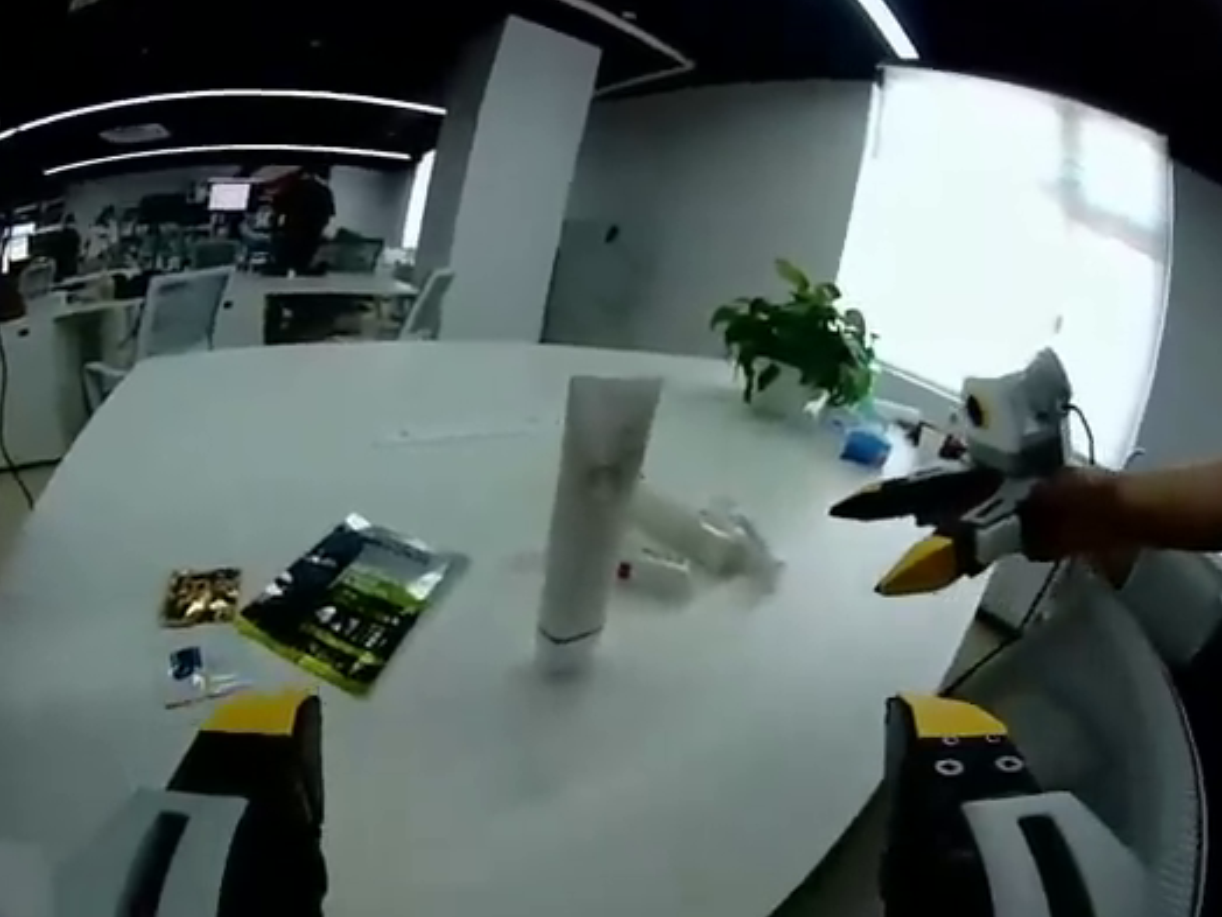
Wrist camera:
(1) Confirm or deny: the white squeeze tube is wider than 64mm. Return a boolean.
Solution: false
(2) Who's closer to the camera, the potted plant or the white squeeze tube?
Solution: the white squeeze tube
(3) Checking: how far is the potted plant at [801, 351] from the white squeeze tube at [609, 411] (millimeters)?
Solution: 901mm
